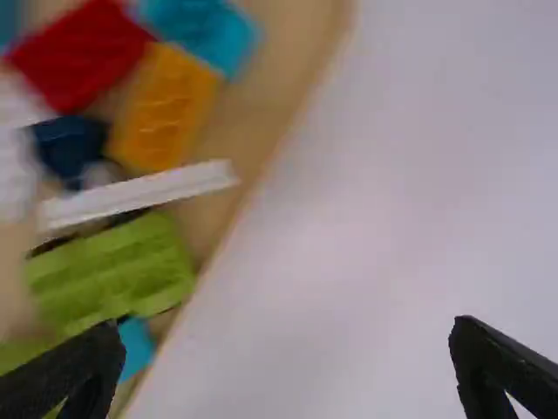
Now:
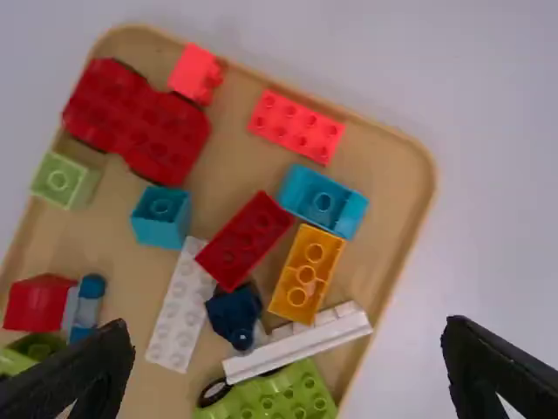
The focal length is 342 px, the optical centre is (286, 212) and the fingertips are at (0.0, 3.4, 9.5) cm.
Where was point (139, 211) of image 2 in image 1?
out of view
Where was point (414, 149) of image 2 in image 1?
out of view
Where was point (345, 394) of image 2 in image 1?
[209, 259]
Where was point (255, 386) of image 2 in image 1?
[95, 241]
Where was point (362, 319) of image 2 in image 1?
[220, 169]
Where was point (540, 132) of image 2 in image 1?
out of view
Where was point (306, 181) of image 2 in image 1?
out of view
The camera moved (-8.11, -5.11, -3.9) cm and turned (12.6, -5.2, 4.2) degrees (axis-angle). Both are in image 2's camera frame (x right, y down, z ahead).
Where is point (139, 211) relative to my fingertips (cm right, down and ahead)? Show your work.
In image 1: out of view, so can't triangulate
Estimated depth ≈ 23.0 cm
Right of the camera = (x − centre x) × depth ÷ focal length = (139 − 286) × 23.0 ÷ 342 = -9.9 cm
Down from the camera = (y − centre y) × depth ÷ focal length = (211 − 212) × 23.0 ÷ 342 = -0.1 cm
Offset = (right, down, depth) − fingertips = (-9.9, -0.1, 23.0) − (0.0, 3.4, 9.5) = (-9.9, -3.5, 13.5) cm
Between the fingers? no
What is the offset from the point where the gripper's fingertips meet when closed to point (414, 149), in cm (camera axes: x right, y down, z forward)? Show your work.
In image 1: out of view, so can't triangulate
Estimated depth ≈ 25.1 cm
Right of the camera = (x − centre x) × depth ÷ focal length = (414 − 286) × 25.1 ÷ 342 = 9.4 cm
Down from the camera = (y − centre y) × depth ÷ focal length = (149 − 212) × 25.1 ÷ 342 = -4.6 cm
Offset = (right, down, depth) − fingertips = (9.4, -4.6, 25.1) − (0.0, 3.4, 9.5) = (9.4, -8.0, 15.6) cm
Between the fingers? no
